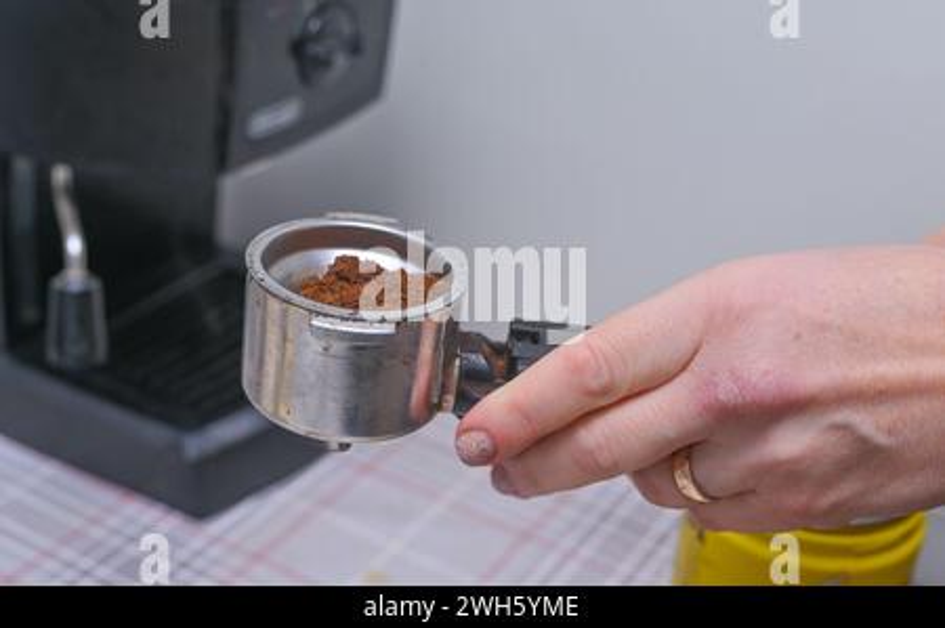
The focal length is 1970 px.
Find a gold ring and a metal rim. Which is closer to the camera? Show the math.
Gold ring: pixel (687, 477), depth ≈ 66.4 cm
Metal rim: pixel (341, 311), depth ≈ 57.3 cm
Depths: 57.3 < 66.4
Closer to the camera: metal rim
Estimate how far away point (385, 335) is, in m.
0.579
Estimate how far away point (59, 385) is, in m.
0.917
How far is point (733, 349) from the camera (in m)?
0.634
